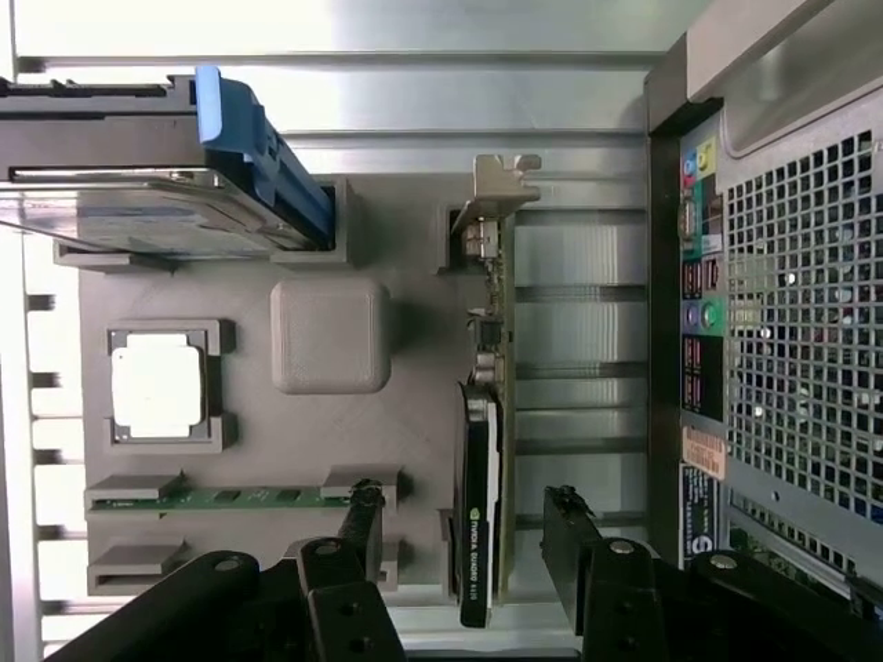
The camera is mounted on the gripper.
### Reading the image from its left edge, does the raised gray block @ x=329, y=335 come later than the gpu?
no

### In this photo, which way should my eyes move to go from the raised gray block @ x=329, y=335 to the gpu, right or left?
right

